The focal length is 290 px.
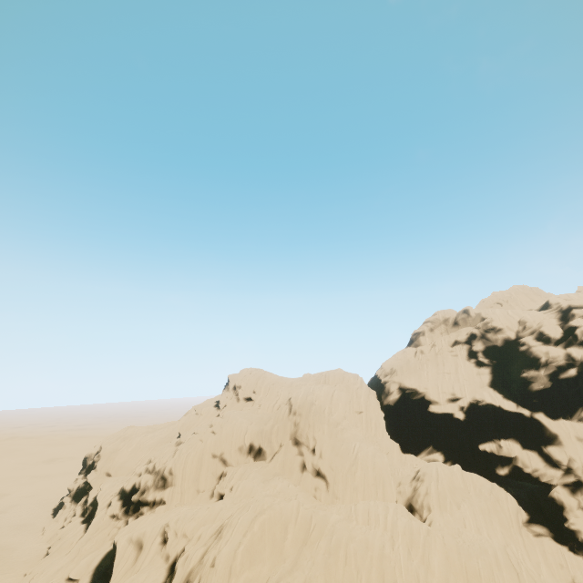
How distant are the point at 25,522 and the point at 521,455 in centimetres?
8731

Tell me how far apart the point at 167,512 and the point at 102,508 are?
56.4 ft

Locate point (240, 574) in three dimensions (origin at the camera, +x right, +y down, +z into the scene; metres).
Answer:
(-3.54, 19.45, 20.05)

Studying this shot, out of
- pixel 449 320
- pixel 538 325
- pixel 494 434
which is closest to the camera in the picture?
pixel 494 434

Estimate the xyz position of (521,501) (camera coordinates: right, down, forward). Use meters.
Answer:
(30.70, 28.02, 38.91)

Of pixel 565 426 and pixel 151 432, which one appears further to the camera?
pixel 151 432

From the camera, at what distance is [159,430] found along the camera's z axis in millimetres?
64000

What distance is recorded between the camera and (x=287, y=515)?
1009 inches

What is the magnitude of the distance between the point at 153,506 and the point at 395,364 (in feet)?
152

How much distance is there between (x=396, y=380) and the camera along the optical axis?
55250mm

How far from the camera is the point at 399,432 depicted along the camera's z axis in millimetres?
53000

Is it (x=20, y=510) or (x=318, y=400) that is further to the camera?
(x=20, y=510)

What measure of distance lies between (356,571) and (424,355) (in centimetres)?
4291

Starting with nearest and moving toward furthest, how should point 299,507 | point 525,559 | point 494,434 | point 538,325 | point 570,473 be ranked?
1. point 299,507
2. point 525,559
3. point 570,473
4. point 494,434
5. point 538,325

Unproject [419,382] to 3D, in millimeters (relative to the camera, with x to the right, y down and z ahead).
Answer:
(23188, 16421, 52812)

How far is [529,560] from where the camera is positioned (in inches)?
1289

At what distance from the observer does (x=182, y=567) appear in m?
22.5

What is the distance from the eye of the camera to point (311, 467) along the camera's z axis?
125 ft

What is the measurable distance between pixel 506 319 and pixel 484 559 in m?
39.2

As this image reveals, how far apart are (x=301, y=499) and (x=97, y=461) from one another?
47.6 m

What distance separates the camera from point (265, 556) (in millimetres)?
22359

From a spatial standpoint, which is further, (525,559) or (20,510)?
(20,510)

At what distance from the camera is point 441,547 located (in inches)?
1073
